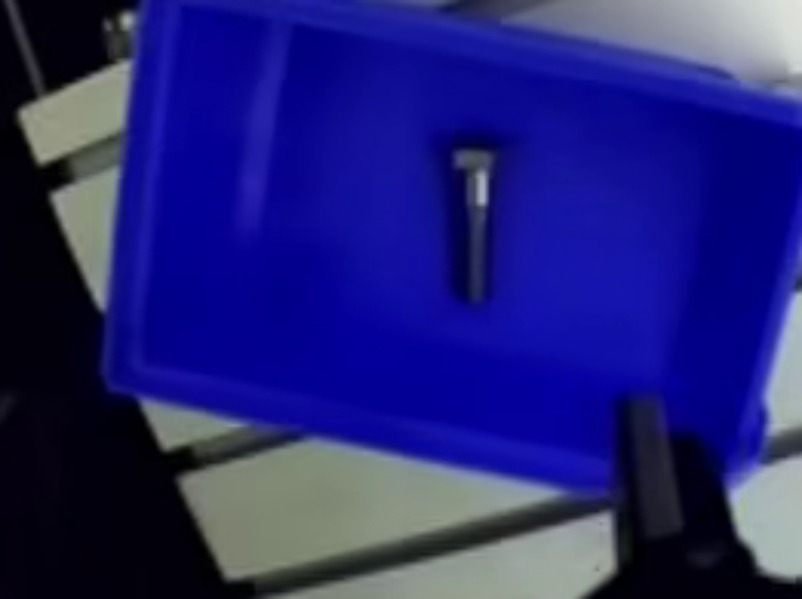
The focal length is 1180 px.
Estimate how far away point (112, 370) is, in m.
0.278
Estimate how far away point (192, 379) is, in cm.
28.0
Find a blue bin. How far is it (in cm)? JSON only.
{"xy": [296, 321], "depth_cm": 33.2}
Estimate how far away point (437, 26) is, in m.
0.259
